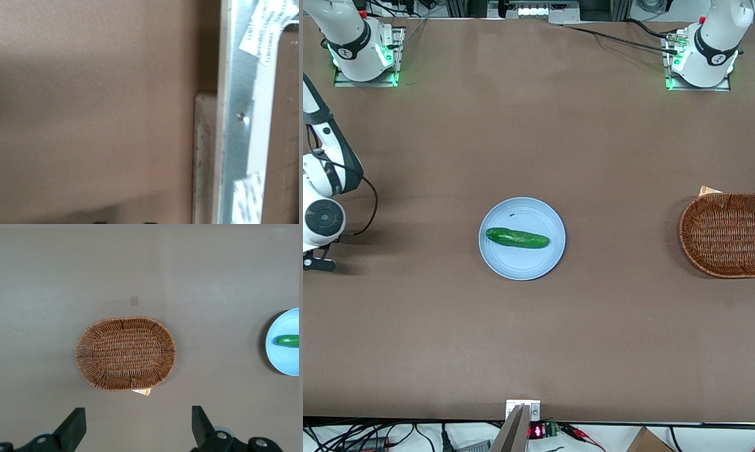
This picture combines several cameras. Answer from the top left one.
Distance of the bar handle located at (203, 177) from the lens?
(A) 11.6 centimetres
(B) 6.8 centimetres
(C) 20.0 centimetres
C
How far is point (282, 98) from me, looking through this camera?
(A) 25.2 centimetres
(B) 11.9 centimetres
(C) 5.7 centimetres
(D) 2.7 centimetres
A
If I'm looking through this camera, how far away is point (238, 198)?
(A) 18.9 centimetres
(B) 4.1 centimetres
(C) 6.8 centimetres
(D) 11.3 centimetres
A
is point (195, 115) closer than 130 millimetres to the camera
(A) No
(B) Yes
A
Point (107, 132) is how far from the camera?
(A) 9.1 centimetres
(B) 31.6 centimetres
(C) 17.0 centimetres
C
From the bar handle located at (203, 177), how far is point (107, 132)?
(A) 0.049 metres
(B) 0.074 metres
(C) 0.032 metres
B
